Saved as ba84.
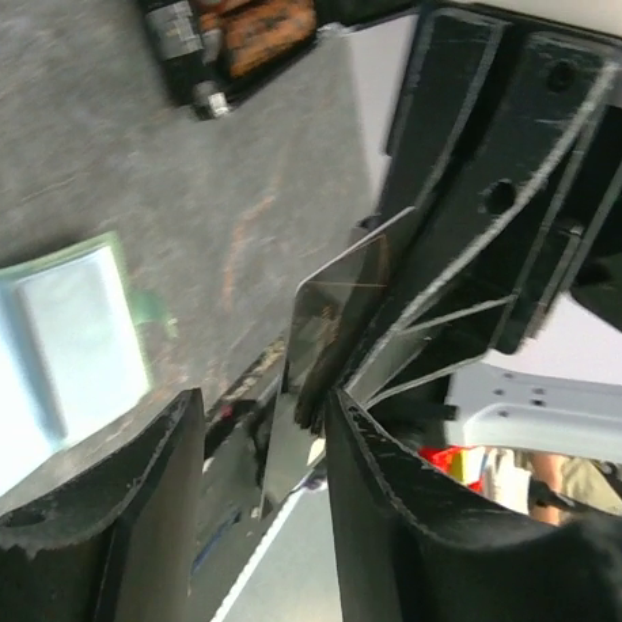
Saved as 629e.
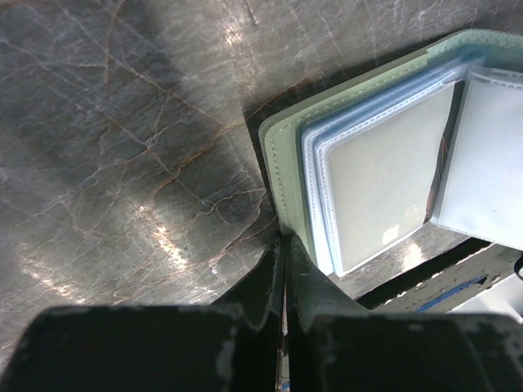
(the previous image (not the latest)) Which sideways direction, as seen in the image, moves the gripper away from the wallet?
Right

